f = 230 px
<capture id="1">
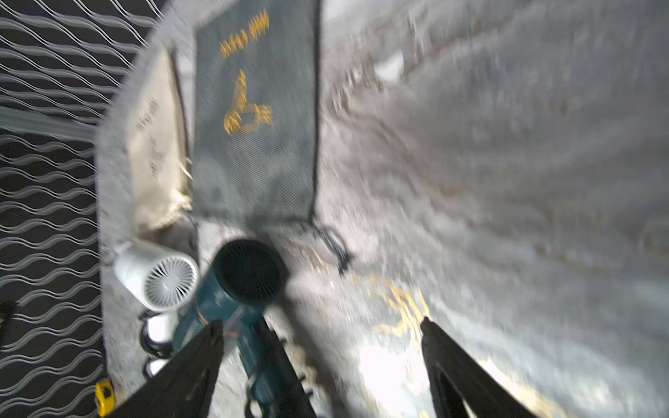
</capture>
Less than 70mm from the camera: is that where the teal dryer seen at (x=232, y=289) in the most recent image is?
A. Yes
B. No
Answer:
B
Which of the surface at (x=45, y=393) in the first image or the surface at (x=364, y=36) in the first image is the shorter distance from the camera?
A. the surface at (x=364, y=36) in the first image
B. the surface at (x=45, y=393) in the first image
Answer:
A
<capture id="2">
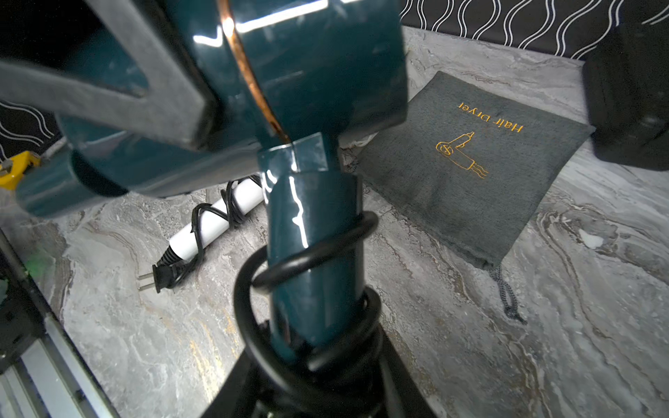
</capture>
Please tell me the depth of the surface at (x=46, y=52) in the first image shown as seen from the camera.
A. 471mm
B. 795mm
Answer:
A
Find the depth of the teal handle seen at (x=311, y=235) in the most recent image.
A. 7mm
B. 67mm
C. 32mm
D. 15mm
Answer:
B
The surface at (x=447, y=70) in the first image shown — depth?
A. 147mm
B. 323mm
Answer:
A
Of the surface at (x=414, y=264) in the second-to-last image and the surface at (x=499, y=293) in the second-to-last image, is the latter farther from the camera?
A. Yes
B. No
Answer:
B
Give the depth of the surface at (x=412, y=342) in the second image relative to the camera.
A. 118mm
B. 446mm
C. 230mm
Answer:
C
